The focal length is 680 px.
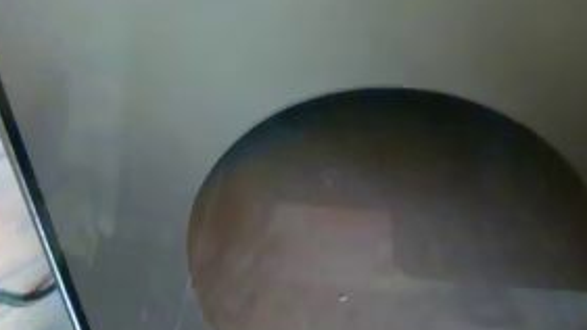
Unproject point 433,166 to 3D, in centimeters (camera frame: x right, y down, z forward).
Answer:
(1.5, 0.0, 7.1)

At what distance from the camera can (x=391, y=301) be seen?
0.079 metres

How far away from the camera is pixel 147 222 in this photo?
0.262 ft

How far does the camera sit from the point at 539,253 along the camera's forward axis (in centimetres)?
7.3

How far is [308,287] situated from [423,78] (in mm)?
29

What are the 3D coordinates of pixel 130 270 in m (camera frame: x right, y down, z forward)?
(-0.018, 0.012, 0.083)

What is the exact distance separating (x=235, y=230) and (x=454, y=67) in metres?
0.031

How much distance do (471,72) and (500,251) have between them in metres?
0.022

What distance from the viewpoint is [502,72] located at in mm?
65

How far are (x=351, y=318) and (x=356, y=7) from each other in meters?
0.037

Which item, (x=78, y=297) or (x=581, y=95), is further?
(x=78, y=297)

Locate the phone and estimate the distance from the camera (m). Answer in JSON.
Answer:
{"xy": [404, 239], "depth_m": 0.075}

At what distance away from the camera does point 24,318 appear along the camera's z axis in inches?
16.41

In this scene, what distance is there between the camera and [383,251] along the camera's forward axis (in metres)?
0.077

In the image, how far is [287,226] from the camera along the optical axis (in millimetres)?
77

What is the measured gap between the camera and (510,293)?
0.076 meters
